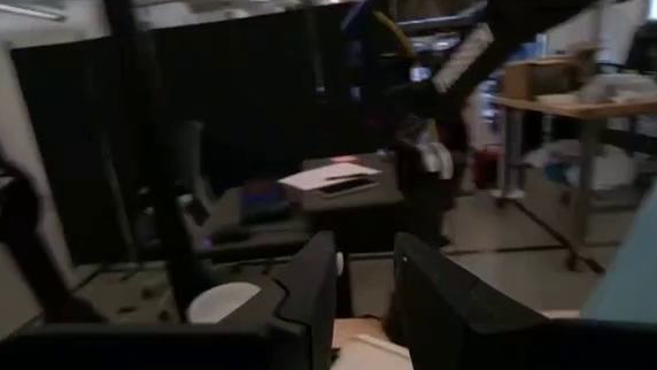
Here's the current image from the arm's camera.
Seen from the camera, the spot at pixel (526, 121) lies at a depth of 2.58 meters.
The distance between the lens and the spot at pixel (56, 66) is 2.19 meters.
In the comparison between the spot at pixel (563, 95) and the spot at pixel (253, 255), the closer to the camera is the spot at pixel (253, 255).
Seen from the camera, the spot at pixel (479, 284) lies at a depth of 0.07 meters.
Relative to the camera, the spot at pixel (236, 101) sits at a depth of 2.04 meters.
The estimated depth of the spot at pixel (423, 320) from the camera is 0.08 meters.
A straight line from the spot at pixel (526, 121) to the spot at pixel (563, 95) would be 0.73 meters long.
